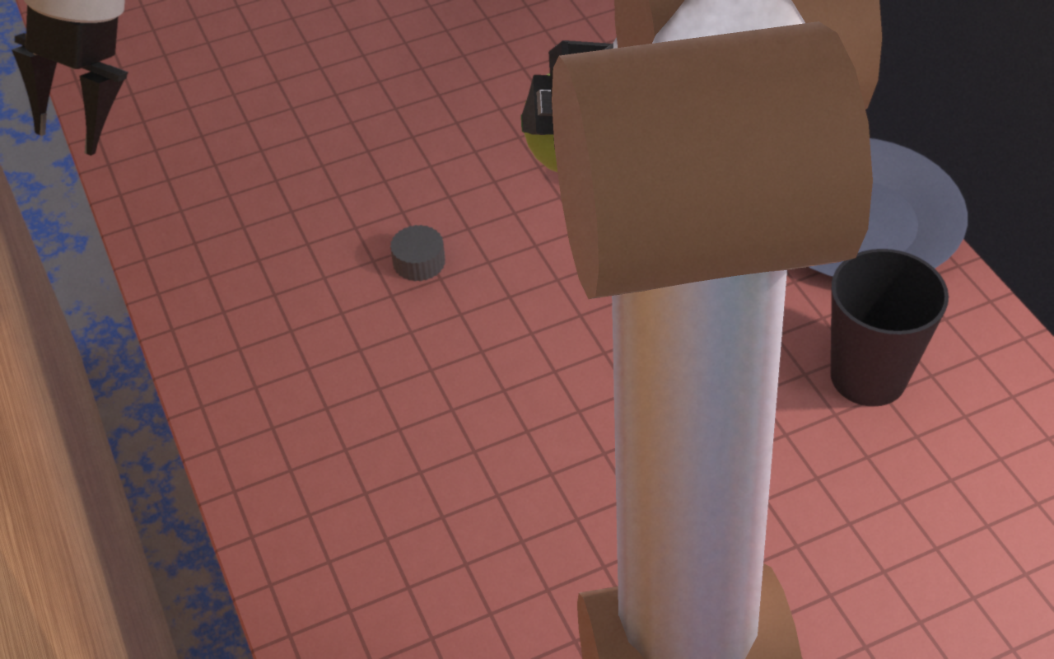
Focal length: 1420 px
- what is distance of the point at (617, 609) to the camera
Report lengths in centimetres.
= 77.3
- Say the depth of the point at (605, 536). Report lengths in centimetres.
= 104.6
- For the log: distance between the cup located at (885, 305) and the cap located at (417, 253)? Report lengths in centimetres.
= 38.9
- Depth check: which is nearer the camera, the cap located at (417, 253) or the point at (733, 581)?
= point at (733, 581)
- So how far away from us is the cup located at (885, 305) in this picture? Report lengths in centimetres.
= 111.8
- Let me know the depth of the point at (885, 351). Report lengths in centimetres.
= 105.0
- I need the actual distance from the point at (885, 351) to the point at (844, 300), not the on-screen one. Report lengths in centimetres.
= 6.8
